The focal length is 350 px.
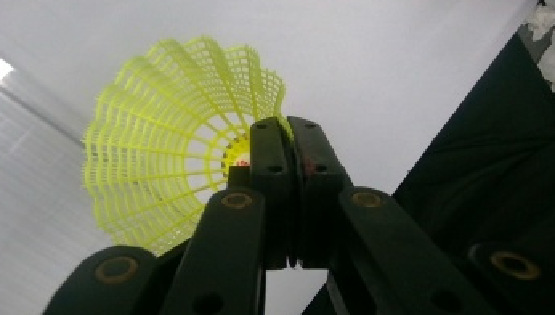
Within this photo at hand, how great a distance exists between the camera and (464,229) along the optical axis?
36.0cm

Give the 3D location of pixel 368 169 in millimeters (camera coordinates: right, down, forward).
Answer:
(77, 10, 300)

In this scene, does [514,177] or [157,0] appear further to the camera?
[514,177]

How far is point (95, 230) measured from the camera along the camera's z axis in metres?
0.241

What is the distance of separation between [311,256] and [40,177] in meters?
0.219

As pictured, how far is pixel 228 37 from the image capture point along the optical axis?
257 mm

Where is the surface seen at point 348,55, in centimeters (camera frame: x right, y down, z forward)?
(5.7, -8.2, 28.6)

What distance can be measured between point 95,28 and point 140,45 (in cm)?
3.0

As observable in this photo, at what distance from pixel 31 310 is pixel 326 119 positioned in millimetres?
259

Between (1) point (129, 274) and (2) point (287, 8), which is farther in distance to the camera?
(2) point (287, 8)

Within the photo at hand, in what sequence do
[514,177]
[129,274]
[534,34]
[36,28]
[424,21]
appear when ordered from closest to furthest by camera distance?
1. [129,274]
2. [36,28]
3. [424,21]
4. [514,177]
5. [534,34]

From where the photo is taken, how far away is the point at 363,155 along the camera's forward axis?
29.7cm

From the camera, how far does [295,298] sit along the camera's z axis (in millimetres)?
291

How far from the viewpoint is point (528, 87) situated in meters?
0.399

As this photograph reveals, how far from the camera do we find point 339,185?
0.284 ft

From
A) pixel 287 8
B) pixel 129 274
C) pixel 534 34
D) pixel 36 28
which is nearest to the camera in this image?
pixel 129 274

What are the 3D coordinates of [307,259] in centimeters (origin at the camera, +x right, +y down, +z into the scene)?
(0.8, 2.7, 9.1)

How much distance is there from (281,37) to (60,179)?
0.189 meters

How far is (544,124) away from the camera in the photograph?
0.408m

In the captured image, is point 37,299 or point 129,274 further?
point 37,299

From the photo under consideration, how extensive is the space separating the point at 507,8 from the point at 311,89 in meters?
0.203

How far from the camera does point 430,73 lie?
30.9 cm

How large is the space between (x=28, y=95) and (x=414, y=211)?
350mm
